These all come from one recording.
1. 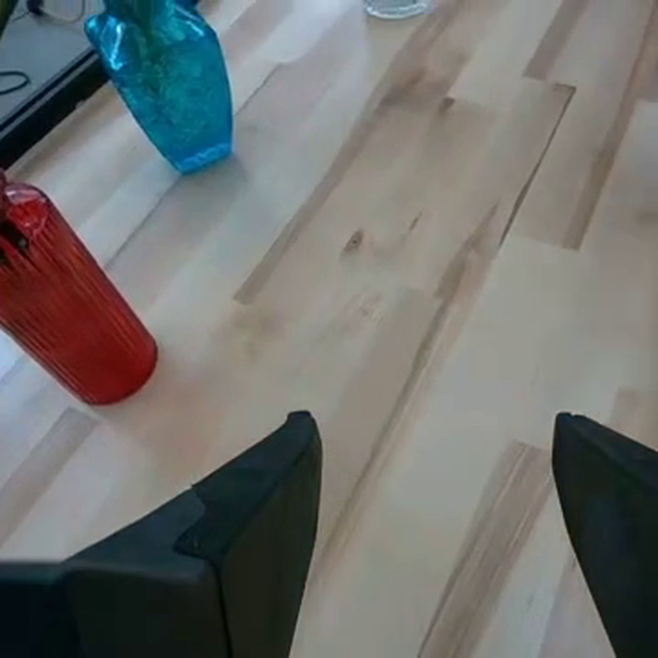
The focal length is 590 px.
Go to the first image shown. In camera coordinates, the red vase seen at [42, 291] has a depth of 0.247 meters.
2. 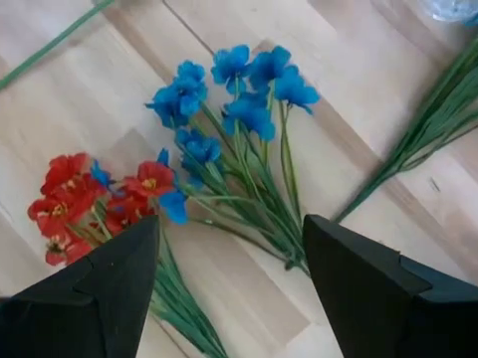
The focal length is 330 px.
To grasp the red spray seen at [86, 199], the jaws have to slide left.
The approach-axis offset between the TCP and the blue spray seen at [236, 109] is 0.130 meters.
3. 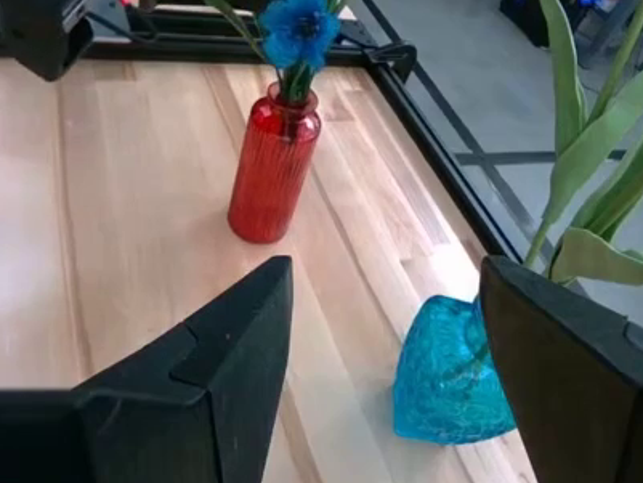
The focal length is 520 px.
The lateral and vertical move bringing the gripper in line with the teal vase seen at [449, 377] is 0.045 meters to the right and 0.144 meters down.
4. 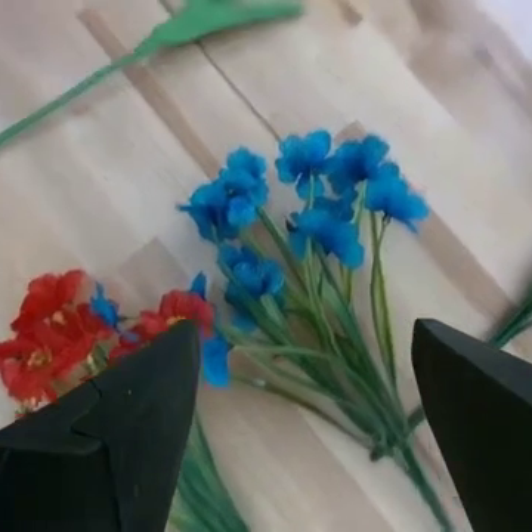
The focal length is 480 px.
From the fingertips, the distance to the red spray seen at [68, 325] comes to 0.145 meters.
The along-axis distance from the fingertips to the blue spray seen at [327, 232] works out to 0.126 meters.
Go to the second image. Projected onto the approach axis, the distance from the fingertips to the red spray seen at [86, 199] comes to 0.089 meters.
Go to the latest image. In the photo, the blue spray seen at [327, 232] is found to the right of the gripper.
